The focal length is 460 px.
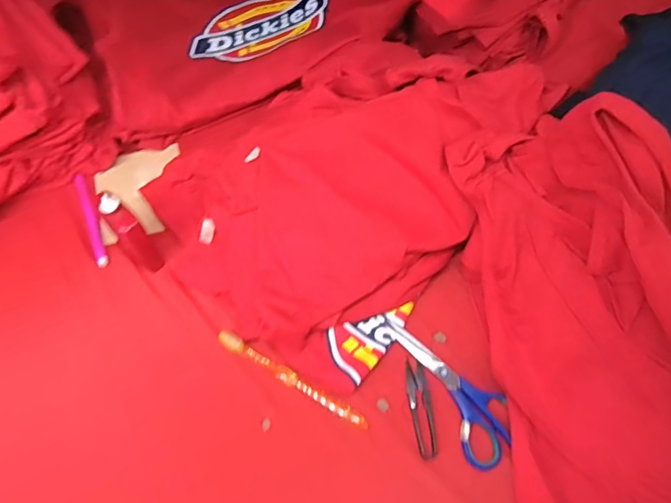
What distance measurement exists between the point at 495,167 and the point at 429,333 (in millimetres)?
196

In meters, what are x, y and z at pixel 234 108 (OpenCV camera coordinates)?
(-0.135, -0.192, 0.616)

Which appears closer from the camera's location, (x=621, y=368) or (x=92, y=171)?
(x=621, y=368)

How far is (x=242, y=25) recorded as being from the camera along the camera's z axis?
0.695 m

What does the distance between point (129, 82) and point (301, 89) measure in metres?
0.208

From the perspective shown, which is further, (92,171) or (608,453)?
(92,171)

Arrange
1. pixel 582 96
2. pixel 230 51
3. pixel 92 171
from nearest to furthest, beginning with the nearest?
1. pixel 582 96
2. pixel 92 171
3. pixel 230 51

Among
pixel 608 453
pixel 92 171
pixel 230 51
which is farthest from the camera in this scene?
pixel 230 51

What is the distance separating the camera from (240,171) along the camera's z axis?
0.478m

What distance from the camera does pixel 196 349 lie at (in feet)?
1.590

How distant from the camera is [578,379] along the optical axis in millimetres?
455

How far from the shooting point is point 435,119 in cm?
49.1

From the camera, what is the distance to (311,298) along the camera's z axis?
461 mm

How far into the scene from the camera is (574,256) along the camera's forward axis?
18.56 inches

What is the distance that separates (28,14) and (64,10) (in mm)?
209

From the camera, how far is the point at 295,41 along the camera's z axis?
25.70 inches

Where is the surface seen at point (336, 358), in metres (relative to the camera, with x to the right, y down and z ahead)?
(0.001, 0.111, 0.480)

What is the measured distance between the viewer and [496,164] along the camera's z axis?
502 millimetres

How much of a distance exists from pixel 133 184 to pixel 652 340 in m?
0.601

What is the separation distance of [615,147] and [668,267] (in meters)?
0.122

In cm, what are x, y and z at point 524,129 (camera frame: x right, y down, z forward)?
(21.0, -13.6, 51.1)

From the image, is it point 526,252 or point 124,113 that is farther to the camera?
point 124,113

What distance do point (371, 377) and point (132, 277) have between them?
0.291m
